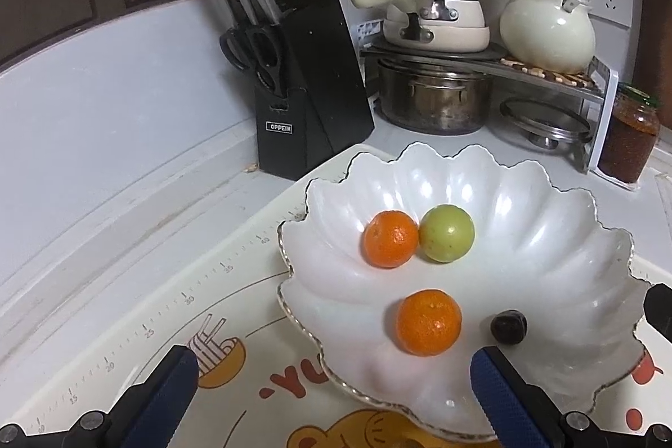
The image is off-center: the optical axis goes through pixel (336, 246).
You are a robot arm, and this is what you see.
### in camera coordinates (x right, y down, z forward), what is the position of the orange mandarin? use cm.
4.5, -1.0, 27.5

